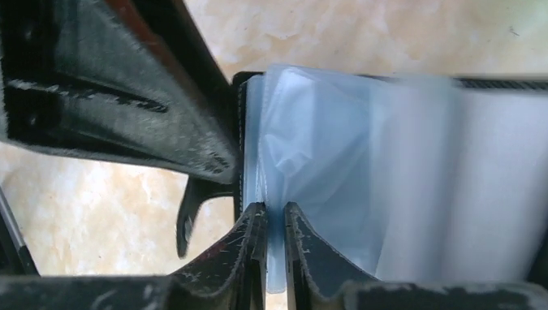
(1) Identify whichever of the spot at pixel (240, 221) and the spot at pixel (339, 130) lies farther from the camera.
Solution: spot at pixel (339, 130)
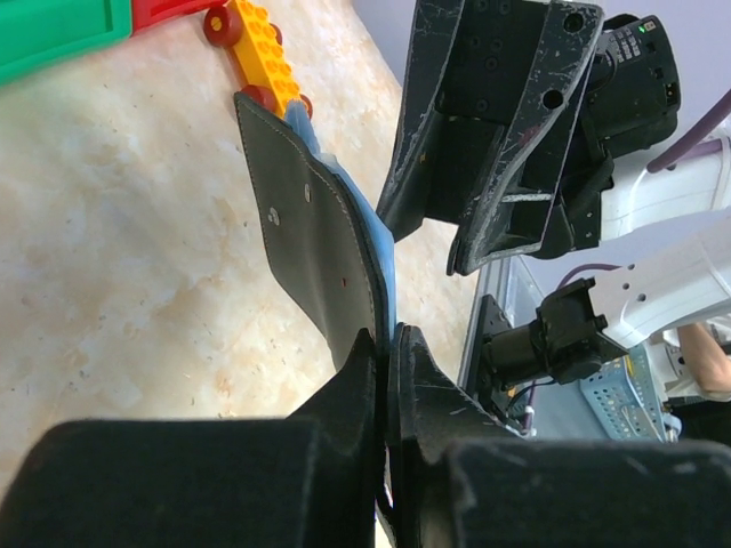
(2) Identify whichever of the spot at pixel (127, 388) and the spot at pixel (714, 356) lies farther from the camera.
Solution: spot at pixel (714, 356)
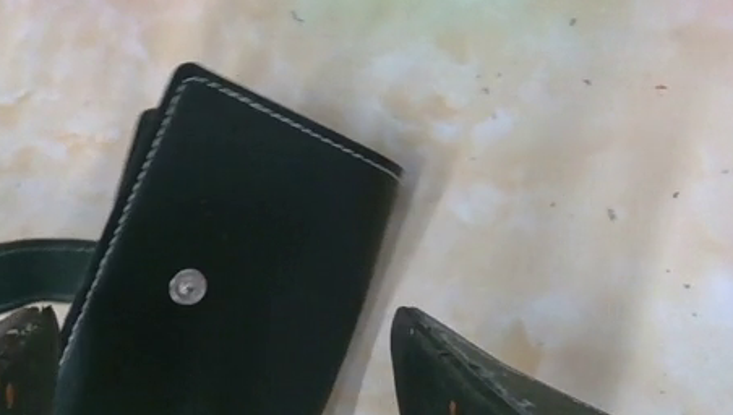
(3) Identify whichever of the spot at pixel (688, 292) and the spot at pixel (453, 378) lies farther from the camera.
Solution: spot at pixel (688, 292)
